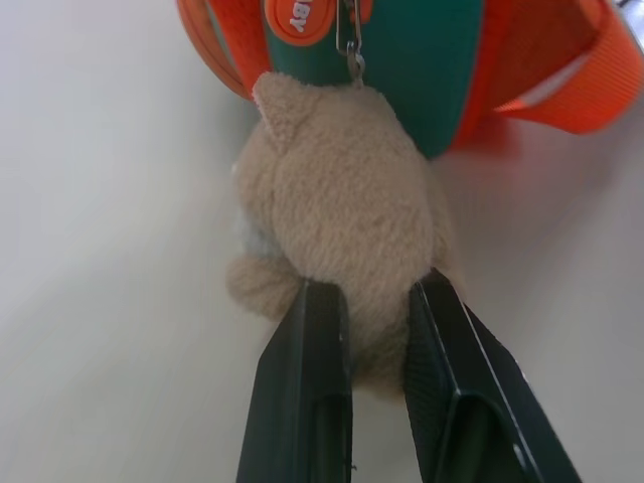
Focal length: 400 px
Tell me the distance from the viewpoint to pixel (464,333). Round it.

7 cm

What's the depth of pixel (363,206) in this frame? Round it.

8 cm

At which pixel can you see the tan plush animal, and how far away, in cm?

(337,216), 8 cm

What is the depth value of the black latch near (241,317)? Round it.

This photo doesn't show any black latch.

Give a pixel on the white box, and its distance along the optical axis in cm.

I can't tell, because I don't see any white box.

